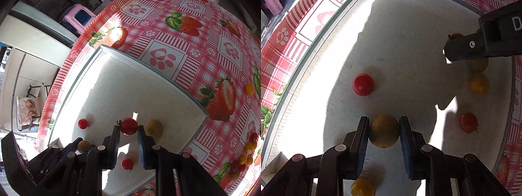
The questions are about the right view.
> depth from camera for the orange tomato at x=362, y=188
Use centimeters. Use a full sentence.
Looking through the camera, the orange tomato at x=362, y=188 is about 9.8 cm away.
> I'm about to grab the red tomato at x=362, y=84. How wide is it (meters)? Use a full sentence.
The span of the red tomato at x=362, y=84 from edge to edge is 0.020 m.
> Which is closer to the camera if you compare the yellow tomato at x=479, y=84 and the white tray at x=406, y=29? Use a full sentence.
In the comparison between the yellow tomato at x=479, y=84 and the white tray at x=406, y=29, the closer to the camera is the yellow tomato.
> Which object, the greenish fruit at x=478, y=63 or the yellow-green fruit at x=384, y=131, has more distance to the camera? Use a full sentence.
Seen from the camera, of the greenish fruit at x=478, y=63 and the yellow-green fruit at x=384, y=131 the further one is the greenish fruit.
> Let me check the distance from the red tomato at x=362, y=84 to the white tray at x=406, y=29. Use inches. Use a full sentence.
In the real scene, the red tomato at x=362, y=84 and the white tray at x=406, y=29 are separated by 3.5 in, point to point.
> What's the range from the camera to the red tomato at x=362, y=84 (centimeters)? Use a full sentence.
In this image, the depth of the red tomato at x=362, y=84 is roughly 12.6 cm.
